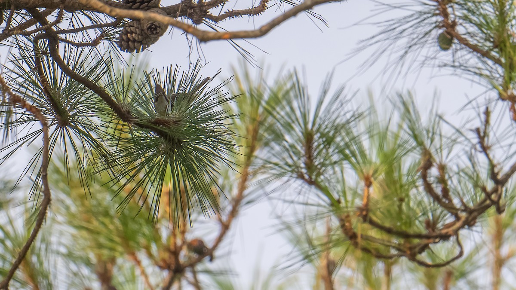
Query: Say whether the pine cone at column 134, row 38 is located less than 0.5 m from the camera that shot this. Answer in JSON.
Result: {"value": false}
Query: Say the depth of the bird perched on branch at column 170, row 100. (Unit: meters) Answer in JSON.
Result: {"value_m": 1.28}
Query: Tell me how far into the scene the surface at column 194, row 173 sits, measured from the camera. (Unit: meters) Answer in JSON.
Result: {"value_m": 1.31}
Query: Please compute the straight-line distance between the bird perched on branch at column 170, row 100 and the pine cone at column 134, row 38. (Unit: meters) Answer in JSON.
Result: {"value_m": 0.12}
Query: Distance between the surface at column 194, row 173 and the surface at column 145, row 138 please
(Unit: meters) Answer in JSON.
Result: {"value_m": 0.11}
Query: What's the camera's distance to the surface at column 145, row 138 (meters)? Answer in JSON.
Result: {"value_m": 1.26}
Query: Depth reading at the surface at column 91, row 145 (meters)? Answer in JSON.
Result: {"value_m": 1.27}
Query: need distance the surface at column 364, row 175 to the surface at column 91, row 145
(Unit: meters) Answer in JSON.
Result: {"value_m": 0.75}
